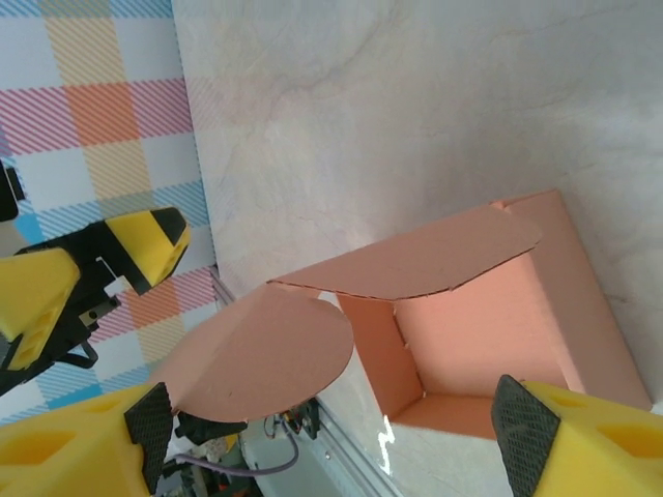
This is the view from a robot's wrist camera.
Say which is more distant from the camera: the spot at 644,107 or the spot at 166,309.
the spot at 166,309
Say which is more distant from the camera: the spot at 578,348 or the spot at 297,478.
the spot at 297,478
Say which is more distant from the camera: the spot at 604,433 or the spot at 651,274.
the spot at 651,274
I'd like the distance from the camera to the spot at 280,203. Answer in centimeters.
44.1 cm
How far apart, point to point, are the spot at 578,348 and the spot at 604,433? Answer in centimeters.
10.6 cm
